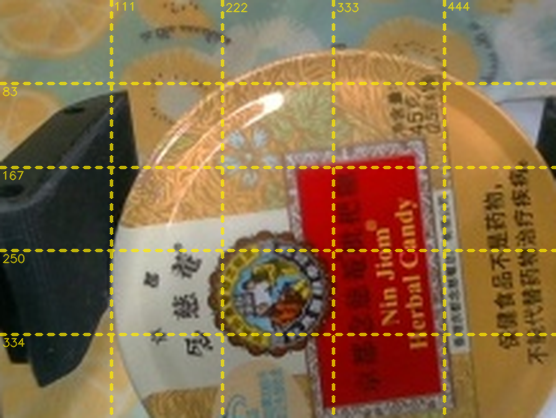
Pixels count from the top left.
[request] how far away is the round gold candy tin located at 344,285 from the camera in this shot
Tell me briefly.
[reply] That's 2.8 in.
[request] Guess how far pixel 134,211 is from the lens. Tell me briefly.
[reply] Close to 2.8 in.
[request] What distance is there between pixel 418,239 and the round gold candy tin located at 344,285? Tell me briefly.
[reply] That's roughly 0.5 in.
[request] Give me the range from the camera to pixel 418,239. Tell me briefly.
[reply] Roughly 2.9 in from the viewpoint.
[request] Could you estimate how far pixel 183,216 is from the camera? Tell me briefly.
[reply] 2.8 in or so.
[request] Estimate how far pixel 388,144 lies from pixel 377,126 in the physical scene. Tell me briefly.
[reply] approx 0.1 in
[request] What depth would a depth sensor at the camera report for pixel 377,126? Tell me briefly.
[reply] Maybe 2.8 in.
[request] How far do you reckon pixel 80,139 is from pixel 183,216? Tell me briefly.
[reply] Somewhere around 0.8 in.
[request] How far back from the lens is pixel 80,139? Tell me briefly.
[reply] The depth is 3.1 in.
